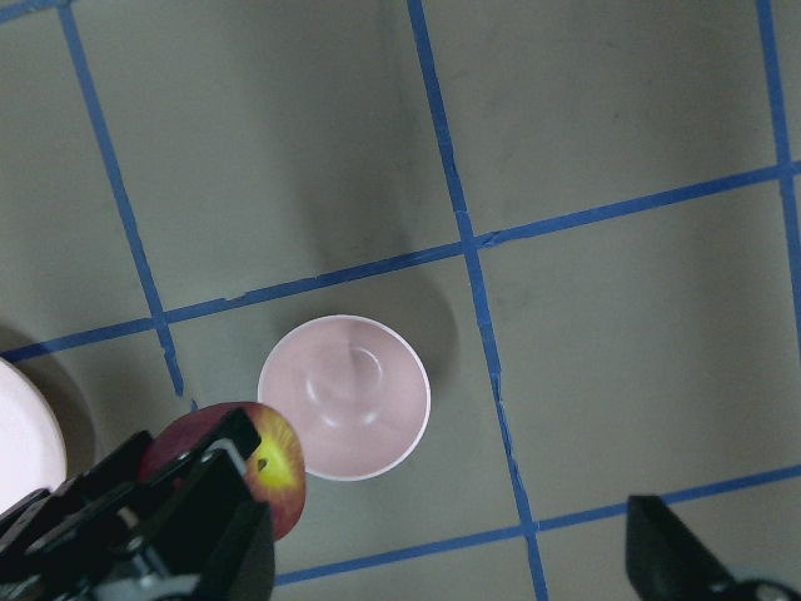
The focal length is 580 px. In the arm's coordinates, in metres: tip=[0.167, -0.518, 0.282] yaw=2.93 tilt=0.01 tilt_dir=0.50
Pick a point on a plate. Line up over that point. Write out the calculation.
Plate: at (31, 443)
Where the gripper would land: (424, 335)
Gap right in the image ≈ -0.308 m
Gap up in the image ≈ -0.077 m
Image right, in the arm's axes = (cos(yaw), sin(yaw)) = (cos(2.93), sin(2.93)) = (-0.978, 0.210)
Image up, in the arm's axes = (-sin(yaw), cos(yaw)) = (-0.210, -0.978)
Move = gap right × image right + gap up × image up = -0.308 × (-0.978, 0.210) + (-0.077) × (-0.210, -0.978) = (0.317, 0.011) m
Goal = tip + move = (0.167, -0.518) + (0.317, 0.011) = (0.484, -0.507) m
Length of the move = √(0.317² + 0.011²) = 0.317 m
Lined up before the move (within 0.02 m)? 0.317 ≥ 0.02, so no
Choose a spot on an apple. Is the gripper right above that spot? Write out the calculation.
Apple: at (277, 470)
Where the gripper would land: (424, 335)
Gap right in the image ≈ -0.077 m
Gap up in the image ≈ -0.037 m
Image right, in the arm's axes = (cos(yaw), sin(yaw)) = (cos(2.93), sin(2.93)) = (-0.978, 0.210)
Image up, in the arm's axes = (-sin(yaw), cos(yaw)) = (-0.210, -0.978)
Move = gap right × image right + gap up × image up = -0.077 × (-0.978, 0.210) + (-0.037) × (-0.210, -0.978) = (0.083, 0.020) m
Goal = tip + move = (0.167, -0.518) + (0.083, 0.020) = (0.250, -0.498) m
Length of the move = √(0.083² + 0.020²) = 0.085 m
Lined up (within 0.02 m)? 0.085 ≥ 0.02, so no
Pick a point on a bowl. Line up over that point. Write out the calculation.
Bowl: at (346, 381)
Where the gripper would land: (424, 335)
Gap right in the image ≈ -0.063 m
Gap up in the image ≈ -0.036 m
Image right, in the arm's axes = (cos(yaw), sin(yaw)) = (cos(2.93), sin(2.93)) = (-0.978, 0.210)
Image up, in the arm's axes = (-sin(yaw), cos(yaw)) = (-0.210, -0.978)
Move = gap right × image right + gap up × image up = -0.063 × (-0.978, 0.210) + (-0.036) × (-0.210, -0.978) = (0.069, 0.022) m
Goal = tip + move = (0.167, -0.518) + (0.069, 0.022) = (0.236, -0.496) m
Length of the move = √(0.069² + 0.022²) = 0.072 m
Lined up before the move (within 0.02 m)? 0.072 ≥ 0.02, so no
